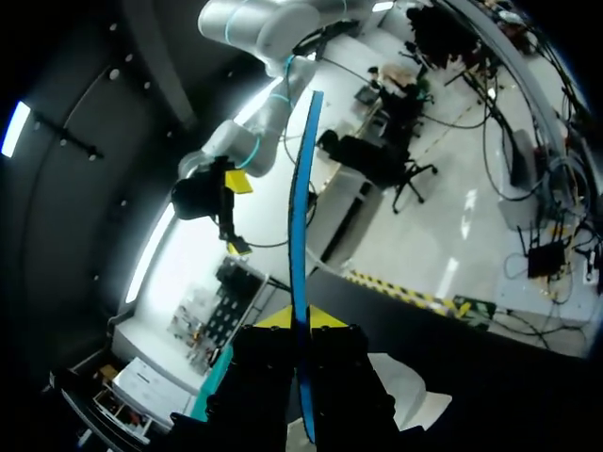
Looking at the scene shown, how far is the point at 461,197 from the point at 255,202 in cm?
269.3

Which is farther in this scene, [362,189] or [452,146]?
[362,189]

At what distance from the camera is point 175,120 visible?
80.71 inches

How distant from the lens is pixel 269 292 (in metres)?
3.004

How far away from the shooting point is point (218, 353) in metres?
2.106

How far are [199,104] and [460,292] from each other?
13.022 ft

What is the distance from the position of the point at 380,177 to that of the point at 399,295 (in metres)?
1.108

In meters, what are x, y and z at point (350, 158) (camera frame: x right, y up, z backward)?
(0.433, 0.656, -1.684)

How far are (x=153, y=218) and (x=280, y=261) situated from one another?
2157mm

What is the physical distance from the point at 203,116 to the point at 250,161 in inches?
125.66

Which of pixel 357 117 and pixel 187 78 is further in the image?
pixel 357 117

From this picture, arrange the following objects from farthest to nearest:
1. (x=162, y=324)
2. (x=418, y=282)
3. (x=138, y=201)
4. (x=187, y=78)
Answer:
(x=162, y=324)
(x=138, y=201)
(x=187, y=78)
(x=418, y=282)

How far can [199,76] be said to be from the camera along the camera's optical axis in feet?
6.793

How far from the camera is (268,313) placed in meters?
2.987

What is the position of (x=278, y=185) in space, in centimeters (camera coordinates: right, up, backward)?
(-37.5, 72.9, -307.8)

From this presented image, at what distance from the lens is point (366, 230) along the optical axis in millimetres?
2515

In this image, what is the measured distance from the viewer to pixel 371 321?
30.6 centimetres

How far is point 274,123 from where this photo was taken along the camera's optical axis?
1.621ft

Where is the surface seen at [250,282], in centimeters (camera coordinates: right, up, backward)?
(-69.7, -68.2, -254.8)

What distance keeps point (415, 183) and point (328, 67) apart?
3.685 m

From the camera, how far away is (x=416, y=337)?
0.652 ft

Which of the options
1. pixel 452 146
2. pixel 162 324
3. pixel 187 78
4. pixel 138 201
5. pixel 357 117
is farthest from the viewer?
pixel 357 117
